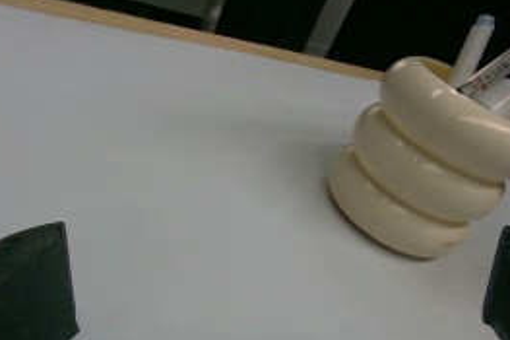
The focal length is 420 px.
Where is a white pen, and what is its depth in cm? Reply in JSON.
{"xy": [507, 65], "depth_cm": 24.8}
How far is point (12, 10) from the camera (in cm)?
32.4
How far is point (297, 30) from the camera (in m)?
2.668
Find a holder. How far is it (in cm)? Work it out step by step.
Location: (427, 173)
Endpoints: (390, 246), (474, 104)
Size in pixels = √((474 - 390)² + (246 - 104)²) = 165 px
Actual size ≈ 9.2 cm
Distance from the camera = focal length × actual size / size in pixels = 420 × 9.2 / 165 = 23.4 cm
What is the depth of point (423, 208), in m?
0.246
